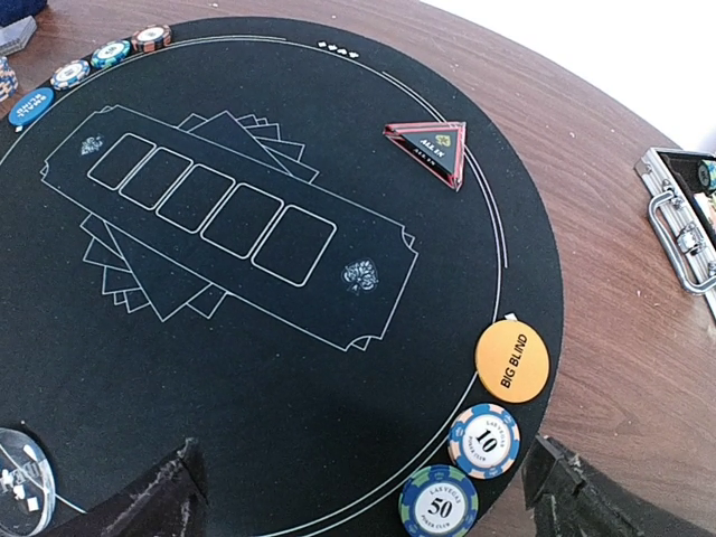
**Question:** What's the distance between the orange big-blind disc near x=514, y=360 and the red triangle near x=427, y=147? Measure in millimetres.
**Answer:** roughly 156 mm

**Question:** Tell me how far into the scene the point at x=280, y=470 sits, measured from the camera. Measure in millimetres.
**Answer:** roughly 157 mm

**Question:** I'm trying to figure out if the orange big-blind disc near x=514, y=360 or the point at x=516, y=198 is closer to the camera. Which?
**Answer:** the orange big-blind disc near x=514, y=360

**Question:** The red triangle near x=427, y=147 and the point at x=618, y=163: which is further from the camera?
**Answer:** the point at x=618, y=163

